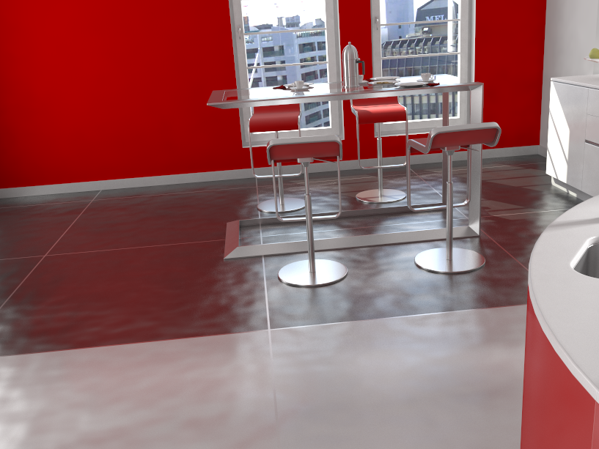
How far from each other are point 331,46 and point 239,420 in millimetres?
4515

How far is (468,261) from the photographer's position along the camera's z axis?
386cm

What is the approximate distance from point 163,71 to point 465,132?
3.49 m

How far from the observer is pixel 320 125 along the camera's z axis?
6.46m

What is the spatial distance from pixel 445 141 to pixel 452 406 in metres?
1.56

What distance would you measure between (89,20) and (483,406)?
4991 millimetres

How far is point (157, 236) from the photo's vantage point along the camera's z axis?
477cm

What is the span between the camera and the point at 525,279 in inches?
141

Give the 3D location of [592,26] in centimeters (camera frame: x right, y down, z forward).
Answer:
(243, -165, 540)

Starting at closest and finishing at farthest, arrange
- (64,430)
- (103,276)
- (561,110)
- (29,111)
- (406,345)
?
(64,430) < (406,345) < (103,276) < (561,110) < (29,111)

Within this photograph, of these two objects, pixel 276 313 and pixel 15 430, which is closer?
pixel 15 430

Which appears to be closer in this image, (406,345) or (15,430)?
(15,430)

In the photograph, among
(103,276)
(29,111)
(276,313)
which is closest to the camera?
(276,313)

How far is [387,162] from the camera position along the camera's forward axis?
6482 millimetres

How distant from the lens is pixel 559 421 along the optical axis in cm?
112

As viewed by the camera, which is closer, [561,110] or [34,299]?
[34,299]

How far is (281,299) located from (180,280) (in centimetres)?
72

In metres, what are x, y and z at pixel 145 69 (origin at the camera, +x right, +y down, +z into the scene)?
(-1.42, -1.43, 6.05)

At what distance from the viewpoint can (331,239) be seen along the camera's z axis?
4310 mm

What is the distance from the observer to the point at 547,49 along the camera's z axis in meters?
6.23

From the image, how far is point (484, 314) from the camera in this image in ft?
10.5

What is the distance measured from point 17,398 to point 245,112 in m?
4.10

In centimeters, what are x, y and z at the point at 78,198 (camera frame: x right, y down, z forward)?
(-205, -24, 605)
